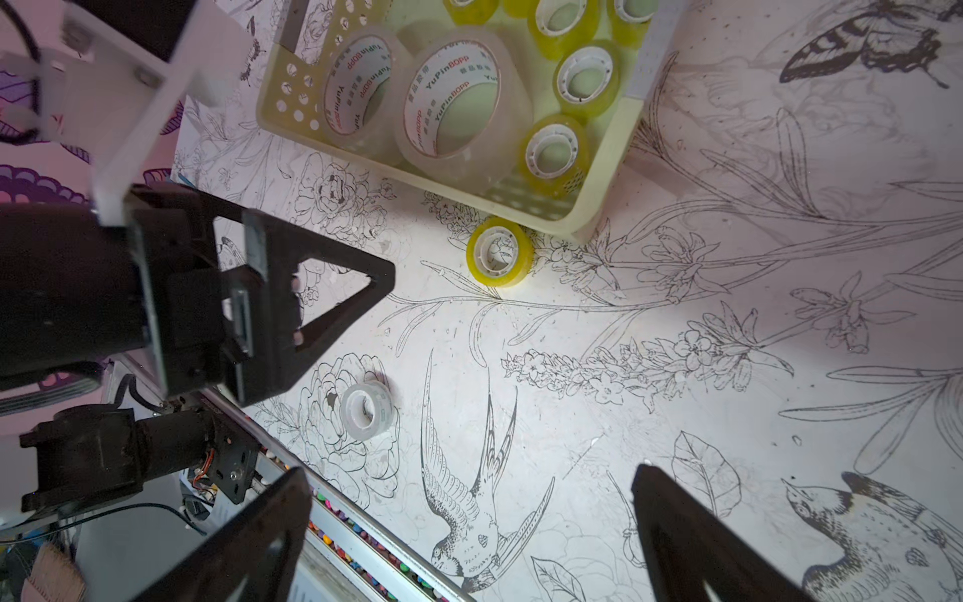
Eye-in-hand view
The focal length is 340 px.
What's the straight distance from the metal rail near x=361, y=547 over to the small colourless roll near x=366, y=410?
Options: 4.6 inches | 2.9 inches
4.6 inches
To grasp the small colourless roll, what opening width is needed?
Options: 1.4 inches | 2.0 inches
2.0 inches
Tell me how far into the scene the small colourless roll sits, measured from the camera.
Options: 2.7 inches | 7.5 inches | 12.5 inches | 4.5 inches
12.5 inches
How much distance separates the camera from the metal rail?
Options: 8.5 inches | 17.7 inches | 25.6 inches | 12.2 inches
12.2 inches
